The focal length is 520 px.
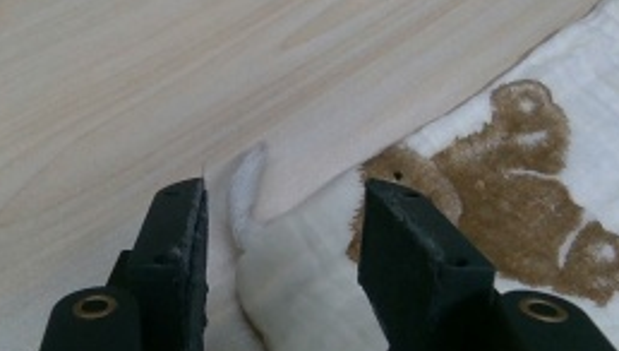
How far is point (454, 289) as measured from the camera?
0.07m

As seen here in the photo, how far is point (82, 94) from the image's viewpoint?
0.15 metres

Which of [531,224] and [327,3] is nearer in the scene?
[531,224]

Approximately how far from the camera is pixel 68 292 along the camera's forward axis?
0.12 meters

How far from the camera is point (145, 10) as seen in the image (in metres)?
0.17

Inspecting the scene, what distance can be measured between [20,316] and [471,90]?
0.470 feet

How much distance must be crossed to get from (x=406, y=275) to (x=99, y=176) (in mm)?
92

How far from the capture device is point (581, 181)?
6.21 inches

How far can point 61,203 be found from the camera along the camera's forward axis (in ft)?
0.43

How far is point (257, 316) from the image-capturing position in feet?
0.41

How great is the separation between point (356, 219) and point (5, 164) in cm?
9.8

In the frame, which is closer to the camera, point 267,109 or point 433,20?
point 267,109

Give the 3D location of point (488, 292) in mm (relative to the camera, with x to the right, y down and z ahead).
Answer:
(25, 16, 76)

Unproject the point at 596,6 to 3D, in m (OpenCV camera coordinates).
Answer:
(0.097, -0.058, 0.195)

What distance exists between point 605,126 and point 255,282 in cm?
11.6

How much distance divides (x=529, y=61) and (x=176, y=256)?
0.15m

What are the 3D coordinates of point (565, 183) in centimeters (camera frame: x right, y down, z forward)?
(7.1, 0.3, 15.7)

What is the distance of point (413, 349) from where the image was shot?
8.2 cm

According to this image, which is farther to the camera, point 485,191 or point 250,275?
point 485,191

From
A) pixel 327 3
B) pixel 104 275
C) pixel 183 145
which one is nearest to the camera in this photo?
pixel 104 275

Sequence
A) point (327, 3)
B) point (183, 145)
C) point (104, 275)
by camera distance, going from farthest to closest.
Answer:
point (327, 3) → point (183, 145) → point (104, 275)

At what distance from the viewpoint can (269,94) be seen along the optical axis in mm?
159
